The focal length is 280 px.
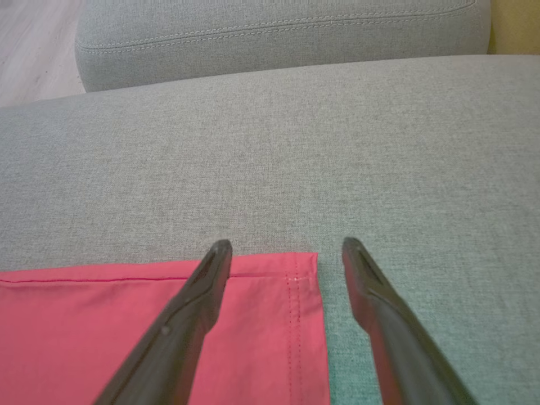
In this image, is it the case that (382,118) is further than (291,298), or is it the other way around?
(382,118)

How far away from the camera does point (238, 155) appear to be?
193 mm

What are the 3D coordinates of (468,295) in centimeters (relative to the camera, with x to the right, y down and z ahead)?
(10.1, 4.7, 13.1)

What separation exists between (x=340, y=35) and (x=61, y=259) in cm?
34.4

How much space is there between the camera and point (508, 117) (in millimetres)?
187

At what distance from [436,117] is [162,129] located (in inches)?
7.87

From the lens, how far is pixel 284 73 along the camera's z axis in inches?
9.73

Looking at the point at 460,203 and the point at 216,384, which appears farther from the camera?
the point at 460,203

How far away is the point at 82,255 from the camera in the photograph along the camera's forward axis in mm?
168

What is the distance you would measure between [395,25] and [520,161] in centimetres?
22.9

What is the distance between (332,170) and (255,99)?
0.093 metres

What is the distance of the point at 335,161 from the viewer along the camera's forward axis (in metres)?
0.180

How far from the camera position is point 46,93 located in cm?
89.4

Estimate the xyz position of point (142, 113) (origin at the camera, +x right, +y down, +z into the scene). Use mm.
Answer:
(-103, -72, 234)

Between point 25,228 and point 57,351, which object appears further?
point 25,228

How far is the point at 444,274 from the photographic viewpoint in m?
0.138

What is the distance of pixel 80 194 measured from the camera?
19.4 centimetres

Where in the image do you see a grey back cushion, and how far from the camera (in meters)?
[282, 39], 0.334 meters
